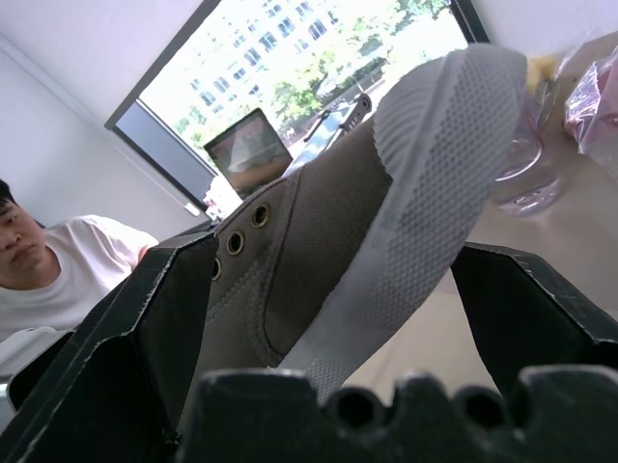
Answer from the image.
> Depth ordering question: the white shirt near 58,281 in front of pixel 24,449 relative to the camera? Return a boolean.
False
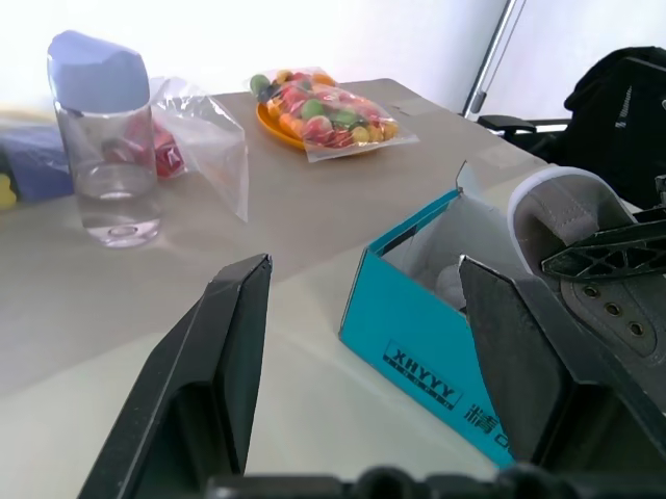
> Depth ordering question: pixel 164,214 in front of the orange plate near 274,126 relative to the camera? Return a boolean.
True
